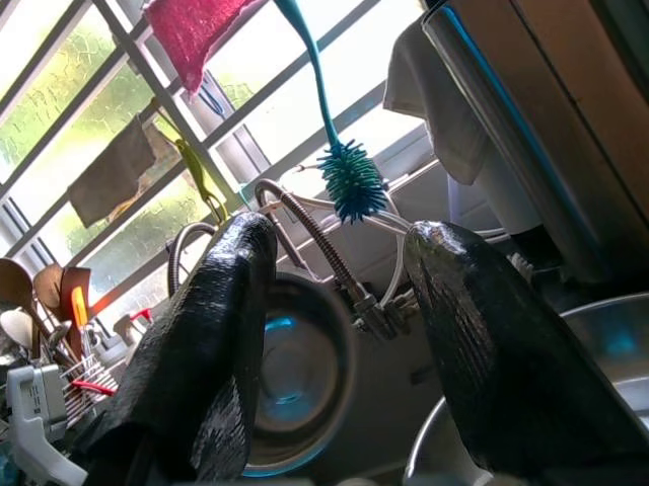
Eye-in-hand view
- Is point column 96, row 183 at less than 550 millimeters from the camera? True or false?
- false
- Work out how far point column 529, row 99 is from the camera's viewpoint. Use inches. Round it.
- 10 inches
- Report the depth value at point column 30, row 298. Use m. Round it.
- 0.75 meters
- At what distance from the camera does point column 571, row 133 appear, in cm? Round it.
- 26 centimeters
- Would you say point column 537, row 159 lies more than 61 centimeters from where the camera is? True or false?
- false
